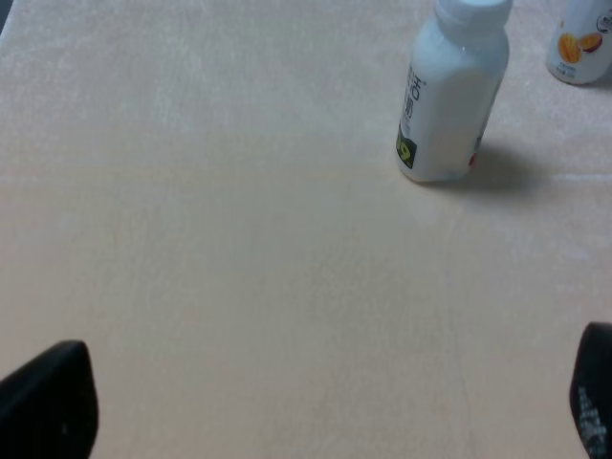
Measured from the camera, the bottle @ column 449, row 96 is 347 mm away.
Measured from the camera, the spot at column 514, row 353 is 343 mm away.
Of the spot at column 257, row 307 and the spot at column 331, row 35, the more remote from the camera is the spot at column 331, row 35.
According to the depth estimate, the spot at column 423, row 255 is 383 mm from the camera.
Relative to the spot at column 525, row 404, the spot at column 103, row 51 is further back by 374 mm.
